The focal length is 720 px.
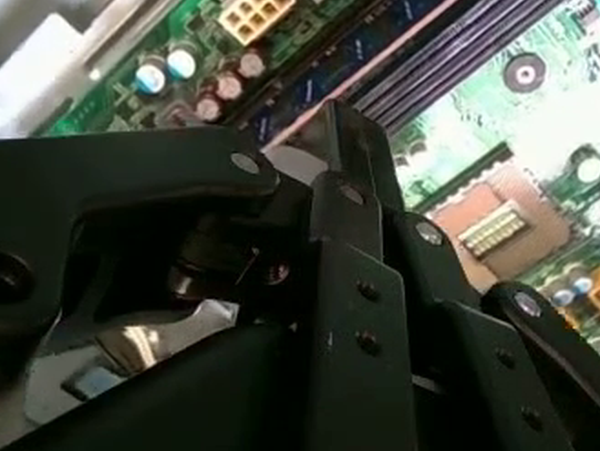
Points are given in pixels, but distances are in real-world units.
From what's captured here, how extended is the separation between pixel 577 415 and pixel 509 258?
0.138 meters

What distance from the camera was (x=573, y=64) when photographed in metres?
0.200

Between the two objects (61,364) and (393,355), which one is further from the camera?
(61,364)

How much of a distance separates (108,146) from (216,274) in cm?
2.5

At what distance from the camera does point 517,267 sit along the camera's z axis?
0.240 metres

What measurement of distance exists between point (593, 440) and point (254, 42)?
128 mm

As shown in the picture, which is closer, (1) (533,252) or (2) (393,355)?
(2) (393,355)

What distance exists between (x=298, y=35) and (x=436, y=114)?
4.7 centimetres

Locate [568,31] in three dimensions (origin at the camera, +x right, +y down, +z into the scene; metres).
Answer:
(0.075, -0.054, 0.195)

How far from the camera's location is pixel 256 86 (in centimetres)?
19.7

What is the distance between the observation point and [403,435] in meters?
0.072

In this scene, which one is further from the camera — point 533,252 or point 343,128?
point 533,252

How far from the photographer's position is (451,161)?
21.8 cm

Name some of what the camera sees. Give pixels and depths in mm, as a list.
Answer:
- ram (418, 4): 162 mm

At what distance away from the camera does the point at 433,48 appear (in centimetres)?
19.1

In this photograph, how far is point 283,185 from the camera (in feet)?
0.401

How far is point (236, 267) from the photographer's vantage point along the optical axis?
11.2cm

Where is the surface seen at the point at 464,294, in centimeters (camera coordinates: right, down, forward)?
(2.5, 1.1, 11.2)
